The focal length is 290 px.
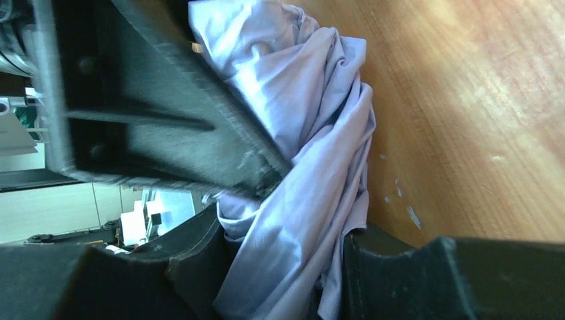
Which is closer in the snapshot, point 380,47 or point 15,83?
point 380,47

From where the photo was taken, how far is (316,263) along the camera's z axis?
0.083 meters

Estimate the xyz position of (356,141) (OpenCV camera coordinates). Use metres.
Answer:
(0.025, -0.005, 0.093)

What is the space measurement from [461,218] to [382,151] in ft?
0.126

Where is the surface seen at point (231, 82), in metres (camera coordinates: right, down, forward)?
(-0.015, -0.023, 0.087)

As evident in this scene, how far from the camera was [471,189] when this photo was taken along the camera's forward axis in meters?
0.091

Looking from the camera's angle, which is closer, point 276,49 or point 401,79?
point 276,49

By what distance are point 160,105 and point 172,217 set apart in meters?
0.554

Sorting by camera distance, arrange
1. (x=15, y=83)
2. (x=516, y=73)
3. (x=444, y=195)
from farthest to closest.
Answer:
(x=15, y=83) → (x=444, y=195) → (x=516, y=73)

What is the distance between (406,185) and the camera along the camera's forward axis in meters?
0.112

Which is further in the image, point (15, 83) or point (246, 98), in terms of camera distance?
point (15, 83)

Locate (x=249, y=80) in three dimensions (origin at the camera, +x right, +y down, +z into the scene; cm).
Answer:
(-0.9, -2.3, 8.4)

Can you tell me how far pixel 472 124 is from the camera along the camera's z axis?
89 millimetres

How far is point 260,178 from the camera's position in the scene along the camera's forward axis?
3.55 inches

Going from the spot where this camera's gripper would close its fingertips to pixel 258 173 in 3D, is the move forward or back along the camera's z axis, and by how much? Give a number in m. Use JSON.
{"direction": "back", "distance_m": 0.059}

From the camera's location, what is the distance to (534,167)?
76mm

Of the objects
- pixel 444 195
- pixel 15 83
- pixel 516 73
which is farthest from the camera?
pixel 15 83

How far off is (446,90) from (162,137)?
3.84 inches

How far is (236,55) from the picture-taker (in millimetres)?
85

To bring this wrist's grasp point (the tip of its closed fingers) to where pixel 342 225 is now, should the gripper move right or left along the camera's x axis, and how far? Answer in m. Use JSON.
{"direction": "right", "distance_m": 0.026}

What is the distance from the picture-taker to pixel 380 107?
119mm

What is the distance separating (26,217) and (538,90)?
10.799 ft

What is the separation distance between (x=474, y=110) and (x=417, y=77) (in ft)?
0.078

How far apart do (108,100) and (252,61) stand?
0.055 metres

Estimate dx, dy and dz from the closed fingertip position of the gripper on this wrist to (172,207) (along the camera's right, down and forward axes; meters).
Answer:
(-0.215, 0.083, 0.442)

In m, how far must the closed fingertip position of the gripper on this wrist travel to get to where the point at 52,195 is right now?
3.118

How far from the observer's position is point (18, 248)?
0.113ft
